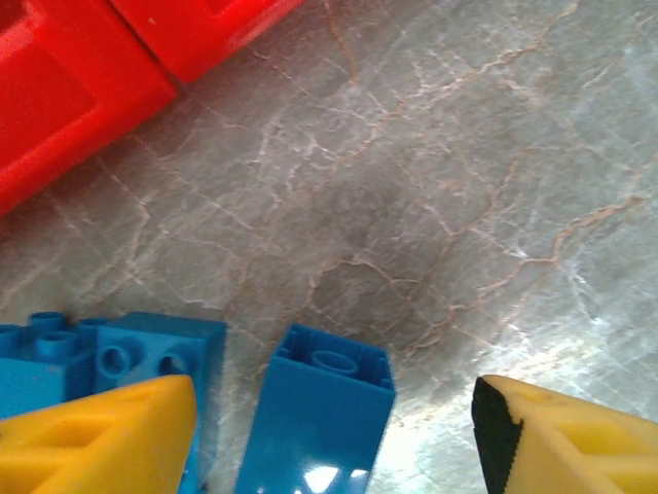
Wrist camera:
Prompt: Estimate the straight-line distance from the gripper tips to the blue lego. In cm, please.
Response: 0.7 cm

